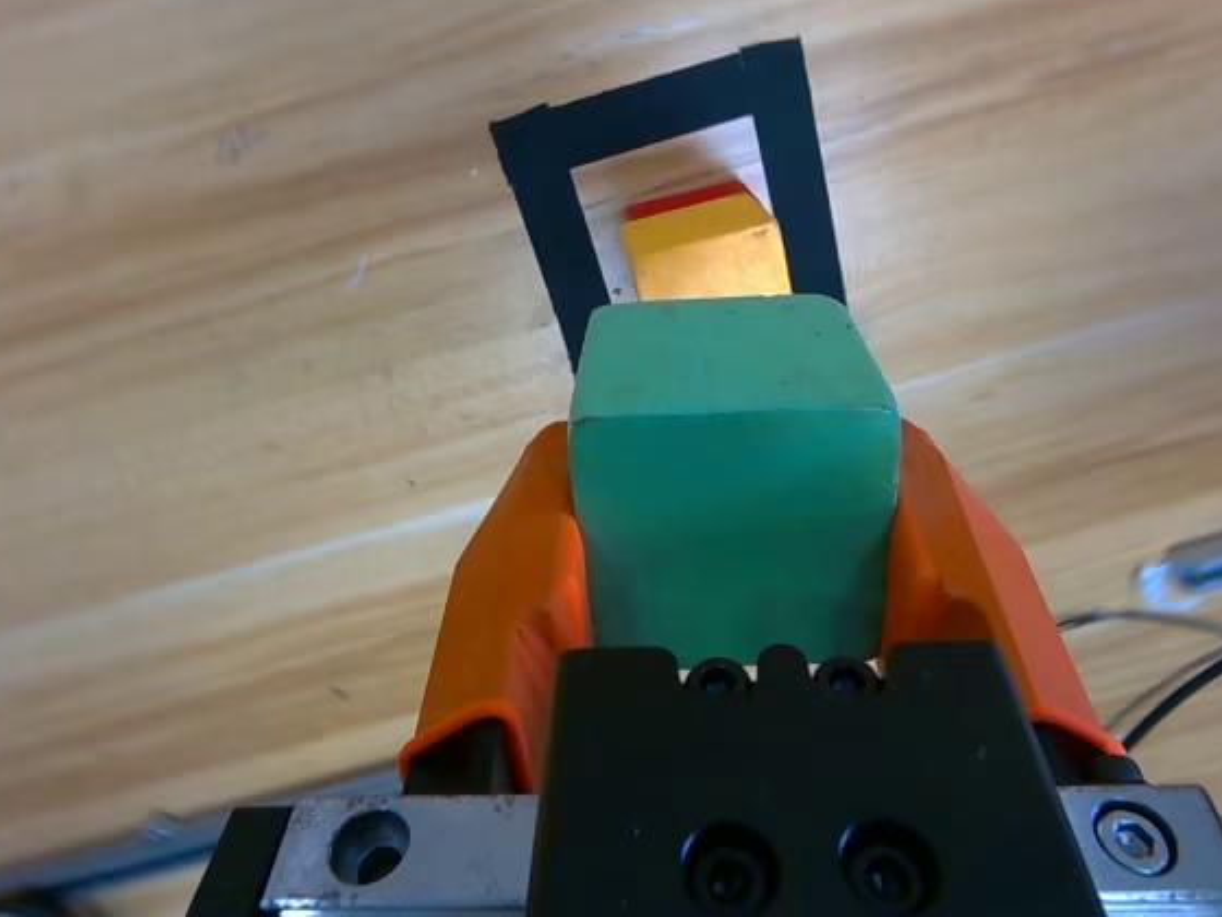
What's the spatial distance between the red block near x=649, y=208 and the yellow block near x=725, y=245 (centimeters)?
8.1 cm
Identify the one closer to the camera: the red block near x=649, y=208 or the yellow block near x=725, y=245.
the yellow block
